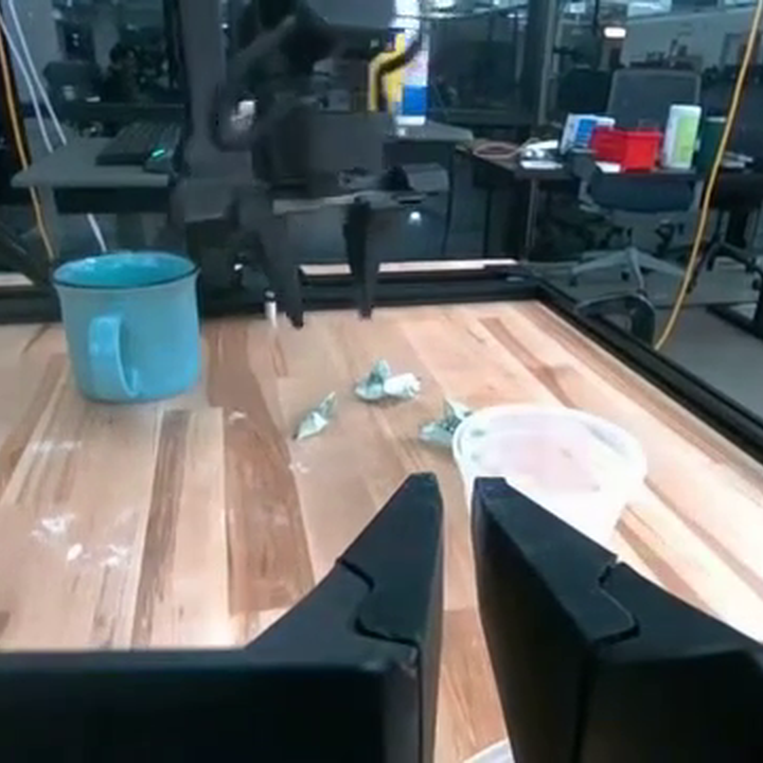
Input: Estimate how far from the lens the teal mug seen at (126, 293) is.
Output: 19.0 in.
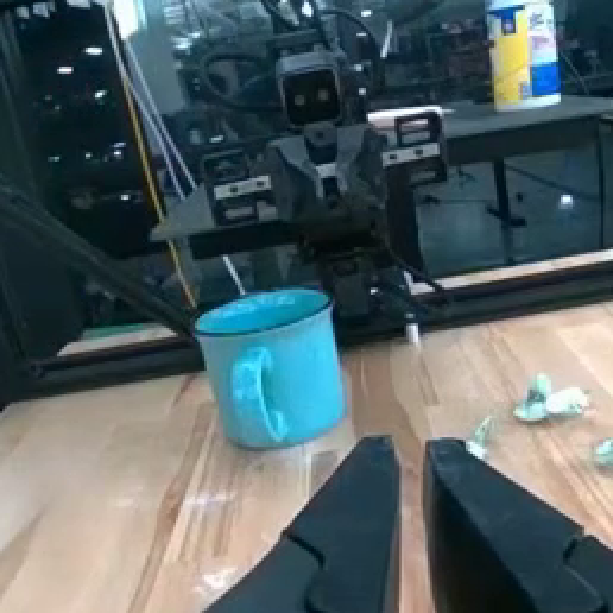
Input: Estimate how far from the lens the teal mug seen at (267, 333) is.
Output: 21.0 in.
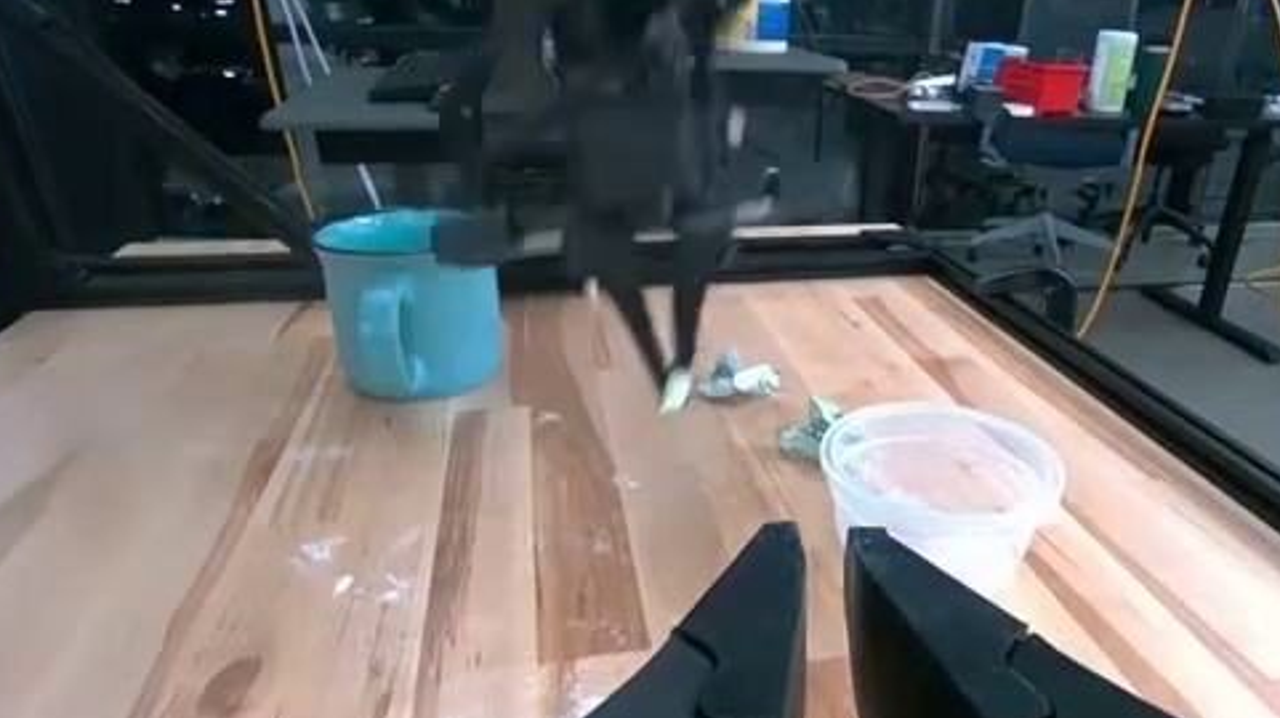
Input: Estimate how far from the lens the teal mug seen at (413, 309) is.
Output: 19.3 in.
